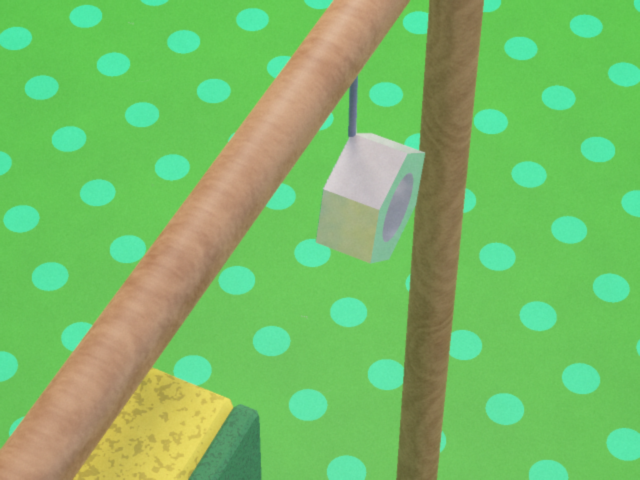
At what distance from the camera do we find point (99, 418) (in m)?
0.424

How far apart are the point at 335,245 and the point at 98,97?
62.6cm

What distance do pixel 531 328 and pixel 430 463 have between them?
28.7cm

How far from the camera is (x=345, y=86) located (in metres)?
0.493

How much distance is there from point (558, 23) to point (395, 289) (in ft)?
0.757

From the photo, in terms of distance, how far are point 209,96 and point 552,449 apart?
0.306 m

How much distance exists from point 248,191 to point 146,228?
626 millimetres

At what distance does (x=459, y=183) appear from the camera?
640 mm

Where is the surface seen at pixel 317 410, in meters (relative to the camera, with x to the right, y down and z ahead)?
(-0.001, 0.087, 1.007)

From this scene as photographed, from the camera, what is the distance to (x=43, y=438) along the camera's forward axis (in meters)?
0.415

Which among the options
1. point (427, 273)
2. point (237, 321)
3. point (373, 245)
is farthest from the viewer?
point (237, 321)

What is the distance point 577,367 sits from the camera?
1.026 metres

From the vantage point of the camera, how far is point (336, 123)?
1.136 metres

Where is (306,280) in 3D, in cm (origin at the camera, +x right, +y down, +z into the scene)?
(-0.7, 2.2, 106.2)

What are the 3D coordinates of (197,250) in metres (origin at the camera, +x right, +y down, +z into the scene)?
(-0.028, 0.002, 0.450)

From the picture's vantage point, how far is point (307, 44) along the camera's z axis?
19.41 inches

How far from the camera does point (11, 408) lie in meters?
1.007

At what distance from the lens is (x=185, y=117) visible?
1.138 m

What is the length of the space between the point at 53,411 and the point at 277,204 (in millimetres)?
680

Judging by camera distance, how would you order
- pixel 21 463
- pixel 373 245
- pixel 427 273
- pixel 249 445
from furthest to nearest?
1. pixel 427 273
2. pixel 373 245
3. pixel 249 445
4. pixel 21 463

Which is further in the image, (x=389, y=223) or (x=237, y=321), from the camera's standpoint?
(x=237, y=321)

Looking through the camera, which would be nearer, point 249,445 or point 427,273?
point 249,445
